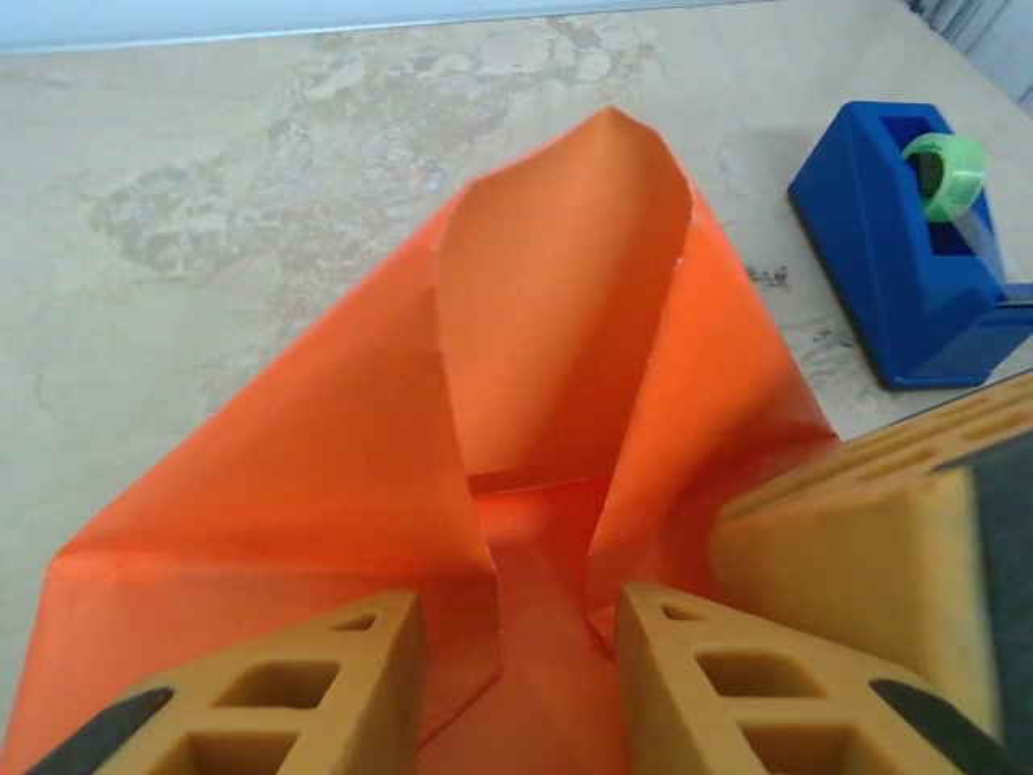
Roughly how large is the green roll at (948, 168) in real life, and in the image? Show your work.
Physical size ≈ 4.3 cm
Edges: (934, 133), (965, 210)
Size in pixels = √((965 - 934)² + (210 - 133)²) = 83 px
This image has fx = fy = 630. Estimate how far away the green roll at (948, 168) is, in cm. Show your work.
Distance from the camera = focal length × physical size / size in pixels = 630 × 4.3 / 83 = 32.6 cm
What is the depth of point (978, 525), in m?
0.063
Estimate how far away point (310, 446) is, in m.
0.085
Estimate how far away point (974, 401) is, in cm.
9.6
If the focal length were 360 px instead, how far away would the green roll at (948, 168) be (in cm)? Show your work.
Distance from the camera = focal length × physical size / size in pixels = 360 × 4.3 / 83 = 18.7 cm
